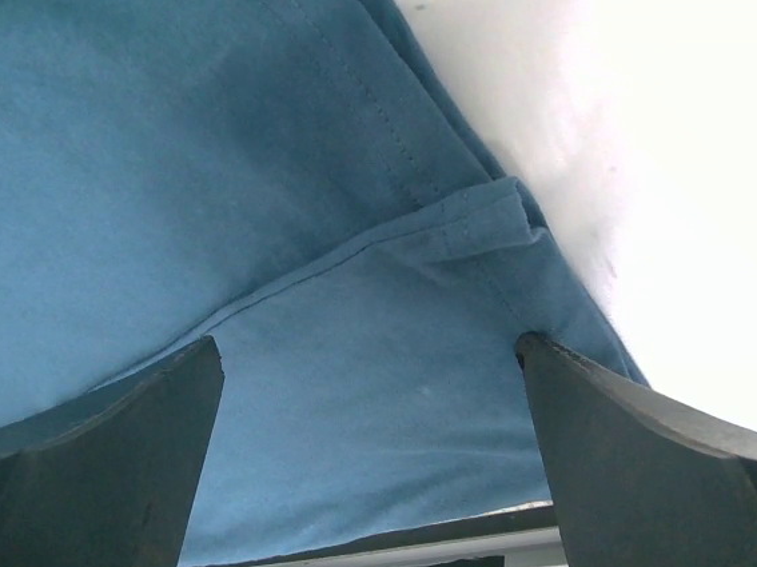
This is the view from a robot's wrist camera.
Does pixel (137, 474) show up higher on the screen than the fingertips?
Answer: no
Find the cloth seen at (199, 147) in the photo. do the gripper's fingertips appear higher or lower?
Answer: lower
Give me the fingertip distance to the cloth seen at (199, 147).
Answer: about 7.1 centimeters
